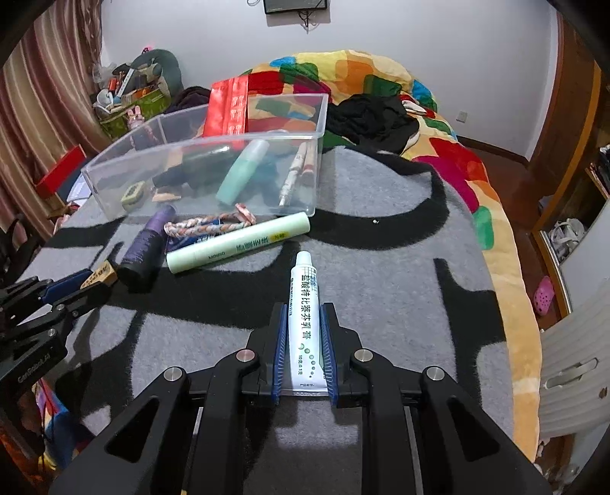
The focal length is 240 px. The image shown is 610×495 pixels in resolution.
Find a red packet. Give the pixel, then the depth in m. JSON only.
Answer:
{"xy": [227, 109], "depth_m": 0.241}

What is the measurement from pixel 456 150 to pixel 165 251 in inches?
25.69

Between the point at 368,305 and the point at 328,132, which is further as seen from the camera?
the point at 328,132

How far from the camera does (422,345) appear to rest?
0.114m

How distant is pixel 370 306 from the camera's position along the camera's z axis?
0.135m

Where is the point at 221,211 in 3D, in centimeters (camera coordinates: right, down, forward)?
(-6.8, -3.6, 19.5)

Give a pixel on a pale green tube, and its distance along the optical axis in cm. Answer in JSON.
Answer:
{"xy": [238, 242], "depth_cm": 15.8}

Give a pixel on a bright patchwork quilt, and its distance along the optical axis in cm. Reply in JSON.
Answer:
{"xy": [381, 76], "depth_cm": 62.5}

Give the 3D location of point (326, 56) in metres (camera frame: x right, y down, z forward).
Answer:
(0.095, -0.711, 0.632)

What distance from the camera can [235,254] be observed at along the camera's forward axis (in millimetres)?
161

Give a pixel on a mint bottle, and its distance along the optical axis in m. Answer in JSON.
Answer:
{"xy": [244, 171], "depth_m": 0.162}

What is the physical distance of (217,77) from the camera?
52.20 inches

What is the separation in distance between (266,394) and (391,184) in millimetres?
211

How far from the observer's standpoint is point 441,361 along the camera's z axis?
10.6 centimetres

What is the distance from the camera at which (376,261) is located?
6.22 inches

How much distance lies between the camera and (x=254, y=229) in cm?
16.1

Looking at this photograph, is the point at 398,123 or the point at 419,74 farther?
the point at 419,74

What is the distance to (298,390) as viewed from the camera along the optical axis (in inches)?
3.50

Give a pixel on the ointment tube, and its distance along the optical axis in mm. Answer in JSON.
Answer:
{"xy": [305, 312], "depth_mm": 112}

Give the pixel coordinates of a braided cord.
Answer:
(210,227)

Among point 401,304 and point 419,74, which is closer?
point 401,304

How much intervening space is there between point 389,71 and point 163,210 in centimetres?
88.1

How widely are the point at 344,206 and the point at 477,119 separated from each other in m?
2.042
